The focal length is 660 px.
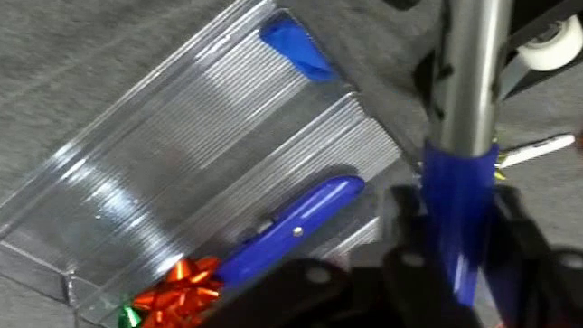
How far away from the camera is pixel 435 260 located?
12.5 centimetres

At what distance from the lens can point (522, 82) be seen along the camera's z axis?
1.477ft

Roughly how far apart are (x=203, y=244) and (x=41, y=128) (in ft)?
0.51

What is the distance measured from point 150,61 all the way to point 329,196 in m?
0.15

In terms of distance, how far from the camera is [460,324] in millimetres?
97

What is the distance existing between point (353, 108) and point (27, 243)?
0.802ft

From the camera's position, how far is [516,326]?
0.14 metres

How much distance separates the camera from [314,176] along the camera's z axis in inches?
19.63

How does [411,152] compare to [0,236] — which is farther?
[411,152]

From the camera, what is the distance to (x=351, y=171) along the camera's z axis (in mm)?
500

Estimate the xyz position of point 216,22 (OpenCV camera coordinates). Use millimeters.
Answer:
(-45, -86, 406)

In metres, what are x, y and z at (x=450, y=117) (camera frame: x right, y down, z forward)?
(0.036, -0.011, 0.146)

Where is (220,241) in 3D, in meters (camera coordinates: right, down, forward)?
(-0.054, 0.060, 0.519)

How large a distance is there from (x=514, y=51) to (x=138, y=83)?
0.24 m

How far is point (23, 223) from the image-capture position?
46.3 cm

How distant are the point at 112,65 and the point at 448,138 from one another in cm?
29.9

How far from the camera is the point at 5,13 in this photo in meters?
0.37

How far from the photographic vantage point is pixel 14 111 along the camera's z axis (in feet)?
1.34

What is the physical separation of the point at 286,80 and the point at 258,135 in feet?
0.15

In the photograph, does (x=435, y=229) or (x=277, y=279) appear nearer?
(x=277, y=279)

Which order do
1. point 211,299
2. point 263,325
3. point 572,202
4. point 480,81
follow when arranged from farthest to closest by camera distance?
point 572,202, point 211,299, point 480,81, point 263,325

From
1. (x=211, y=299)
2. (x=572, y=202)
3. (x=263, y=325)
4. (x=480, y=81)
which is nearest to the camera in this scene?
(x=263, y=325)

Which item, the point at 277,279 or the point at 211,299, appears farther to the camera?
the point at 211,299
